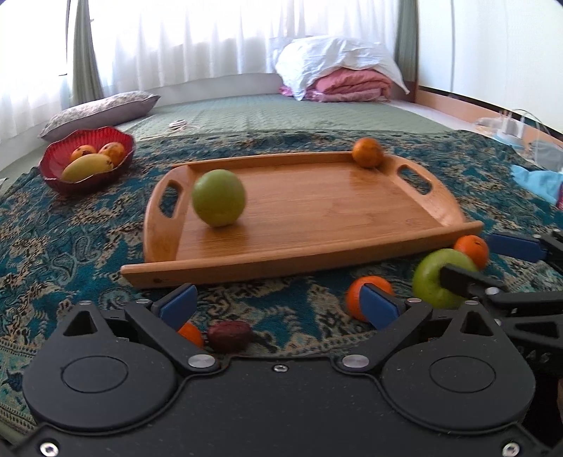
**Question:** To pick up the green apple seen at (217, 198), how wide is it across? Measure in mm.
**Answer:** 56 mm

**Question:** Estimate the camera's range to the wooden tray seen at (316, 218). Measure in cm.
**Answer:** Depth: 29.4 cm.

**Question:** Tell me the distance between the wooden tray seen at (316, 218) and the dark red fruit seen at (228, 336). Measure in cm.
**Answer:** Best guess: 17.4 cm.

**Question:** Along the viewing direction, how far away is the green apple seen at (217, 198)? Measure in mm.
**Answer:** That's 249 mm.

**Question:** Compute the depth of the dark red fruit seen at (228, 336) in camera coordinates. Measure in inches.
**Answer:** Its depth is about 6.2 in.

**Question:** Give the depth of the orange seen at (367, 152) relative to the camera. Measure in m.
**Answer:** The camera is 0.402 m from the orange seen at (367, 152).

